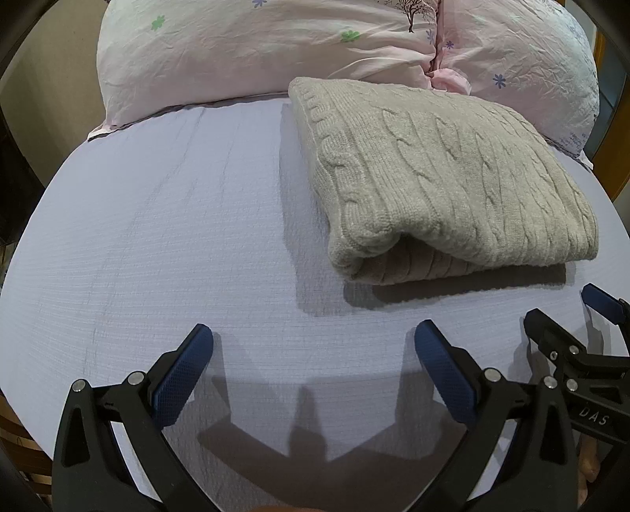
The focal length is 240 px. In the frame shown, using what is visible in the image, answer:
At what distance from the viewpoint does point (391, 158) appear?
90mm

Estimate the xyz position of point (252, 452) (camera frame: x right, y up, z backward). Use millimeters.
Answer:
(-28, -89, -82)

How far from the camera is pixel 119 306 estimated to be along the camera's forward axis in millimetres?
116

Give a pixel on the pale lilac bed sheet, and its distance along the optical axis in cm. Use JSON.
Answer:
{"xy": [165, 236], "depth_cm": 14.2}

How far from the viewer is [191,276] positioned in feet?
0.418

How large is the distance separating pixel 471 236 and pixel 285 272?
3.67 inches

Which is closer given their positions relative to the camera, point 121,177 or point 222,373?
point 222,373

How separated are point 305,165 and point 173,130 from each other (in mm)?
177

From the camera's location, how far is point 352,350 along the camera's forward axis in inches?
4.25

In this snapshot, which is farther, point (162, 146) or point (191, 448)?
point (162, 146)

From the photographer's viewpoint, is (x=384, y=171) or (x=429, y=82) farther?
(x=429, y=82)

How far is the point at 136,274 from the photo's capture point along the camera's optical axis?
0.417 ft

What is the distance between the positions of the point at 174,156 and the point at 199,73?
0.127 meters

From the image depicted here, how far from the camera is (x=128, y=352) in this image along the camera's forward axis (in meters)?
0.102

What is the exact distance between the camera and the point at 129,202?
162mm

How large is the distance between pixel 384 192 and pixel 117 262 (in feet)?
0.575

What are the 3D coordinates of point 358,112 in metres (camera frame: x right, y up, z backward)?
(0.022, 0.070, -0.103)

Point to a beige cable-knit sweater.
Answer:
(441, 181)

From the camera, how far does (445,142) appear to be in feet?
0.333
